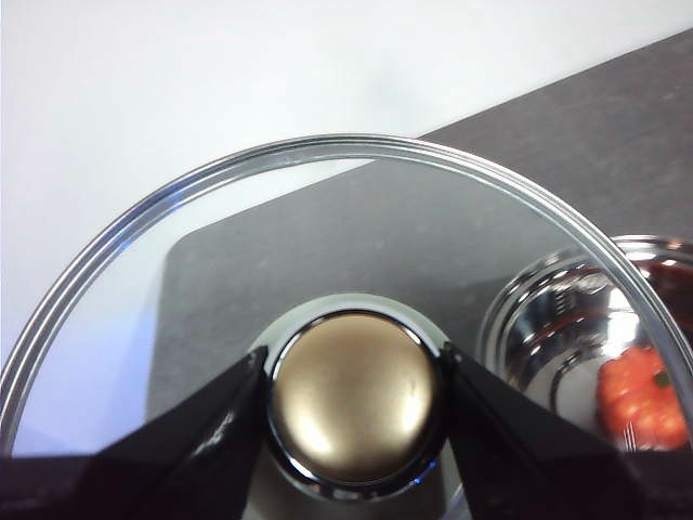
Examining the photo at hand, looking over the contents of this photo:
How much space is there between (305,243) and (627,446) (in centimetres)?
51.6

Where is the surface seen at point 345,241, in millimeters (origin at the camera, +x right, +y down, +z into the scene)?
(-13, -30, 747)

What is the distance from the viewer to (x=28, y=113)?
2.252 feet

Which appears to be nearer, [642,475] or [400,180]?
[642,475]

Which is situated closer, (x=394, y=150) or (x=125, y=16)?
(x=394, y=150)

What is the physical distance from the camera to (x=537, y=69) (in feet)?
2.615

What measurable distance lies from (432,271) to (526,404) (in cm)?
56.4

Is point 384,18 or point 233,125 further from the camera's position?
point 233,125

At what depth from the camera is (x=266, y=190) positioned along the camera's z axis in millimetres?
869

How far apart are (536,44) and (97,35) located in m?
0.630

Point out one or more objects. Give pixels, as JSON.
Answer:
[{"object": "glass lid", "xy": [326, 217]}]

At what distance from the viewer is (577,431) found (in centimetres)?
8.4

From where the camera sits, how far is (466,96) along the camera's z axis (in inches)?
31.76

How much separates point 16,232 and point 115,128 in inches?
10.18

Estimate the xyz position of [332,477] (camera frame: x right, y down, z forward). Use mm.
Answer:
(-4, 43, 99)

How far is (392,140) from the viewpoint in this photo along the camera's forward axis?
160 millimetres

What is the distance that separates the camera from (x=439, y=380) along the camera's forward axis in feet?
0.356

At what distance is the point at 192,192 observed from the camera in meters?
0.154
